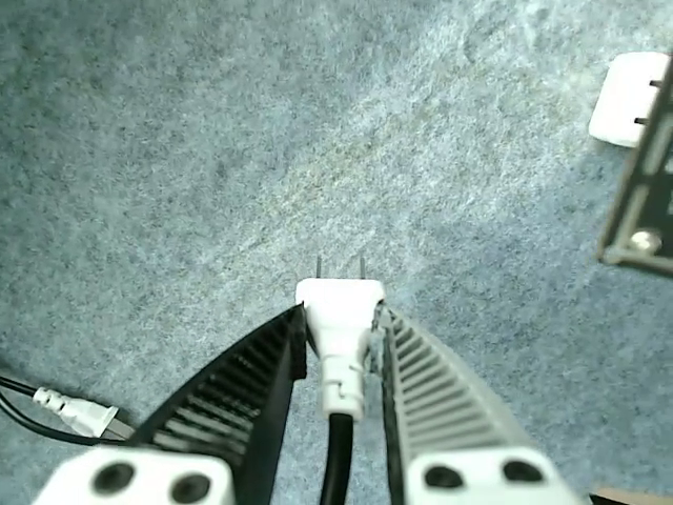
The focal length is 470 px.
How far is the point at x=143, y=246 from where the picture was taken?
Its depth is about 212 millimeters.
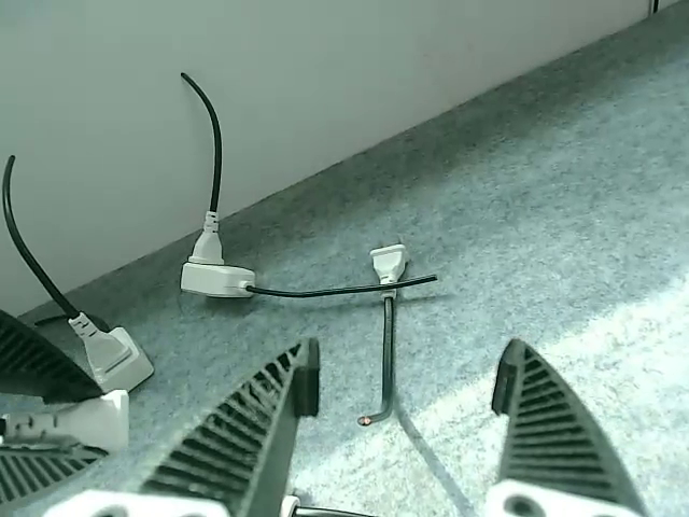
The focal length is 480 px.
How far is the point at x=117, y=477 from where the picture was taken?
Its depth is about 261 millimeters.
